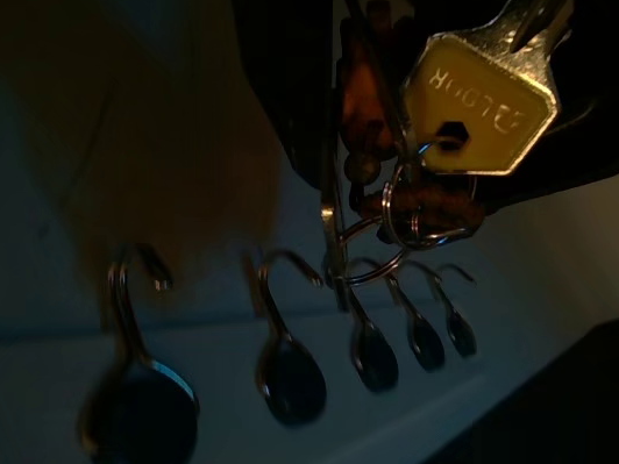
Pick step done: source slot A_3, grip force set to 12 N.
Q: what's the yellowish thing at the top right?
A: It's a key with a yellowish head.
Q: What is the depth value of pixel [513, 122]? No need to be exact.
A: roughly 7 cm
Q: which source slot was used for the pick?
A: Slot A_3
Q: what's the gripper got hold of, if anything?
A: A bunch of keys
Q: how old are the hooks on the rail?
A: Can't tell the hooks' age from a photo.
